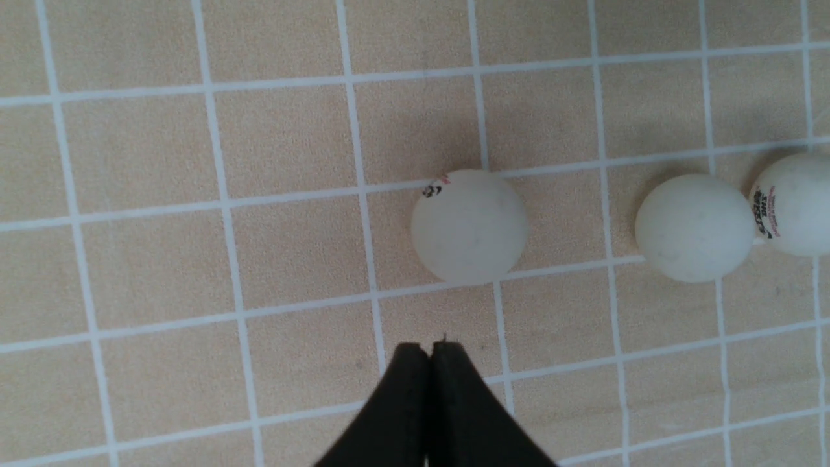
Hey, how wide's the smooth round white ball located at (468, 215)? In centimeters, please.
3.8cm
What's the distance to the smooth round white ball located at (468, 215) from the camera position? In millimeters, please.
182mm
